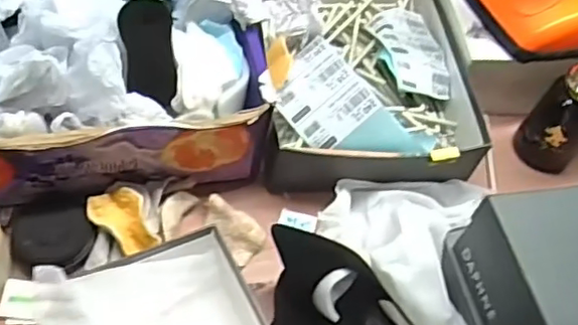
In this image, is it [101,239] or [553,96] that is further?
[553,96]

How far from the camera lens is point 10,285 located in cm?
65.8

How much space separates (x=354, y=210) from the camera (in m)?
0.77

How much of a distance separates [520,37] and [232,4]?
0.37 m

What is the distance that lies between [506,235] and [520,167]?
33.6cm

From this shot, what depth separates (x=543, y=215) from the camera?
1.878 ft

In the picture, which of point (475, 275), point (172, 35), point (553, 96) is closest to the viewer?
point (475, 275)

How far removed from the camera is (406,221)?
0.70 meters

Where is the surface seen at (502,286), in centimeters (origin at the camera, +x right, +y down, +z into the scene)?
(19.0, 11.2, 58.6)

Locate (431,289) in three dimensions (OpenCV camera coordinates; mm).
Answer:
(141, 129, 648)

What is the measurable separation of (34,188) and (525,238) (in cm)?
51.0

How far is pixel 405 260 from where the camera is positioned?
0.65 metres

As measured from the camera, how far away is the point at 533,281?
54.9 cm

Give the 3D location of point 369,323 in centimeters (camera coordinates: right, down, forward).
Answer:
(8.1, 16.9, 66.1)

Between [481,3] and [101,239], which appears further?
[481,3]

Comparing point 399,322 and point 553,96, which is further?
point 553,96

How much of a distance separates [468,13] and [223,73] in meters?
0.36

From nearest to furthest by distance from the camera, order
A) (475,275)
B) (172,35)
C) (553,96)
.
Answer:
(475,275) < (172,35) < (553,96)

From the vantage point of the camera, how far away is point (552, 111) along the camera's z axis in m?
0.80

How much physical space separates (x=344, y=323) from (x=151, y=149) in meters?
0.28

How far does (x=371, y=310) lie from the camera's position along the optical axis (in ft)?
2.16

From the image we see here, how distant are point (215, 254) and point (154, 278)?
0.227ft

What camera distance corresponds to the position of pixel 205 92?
700 mm
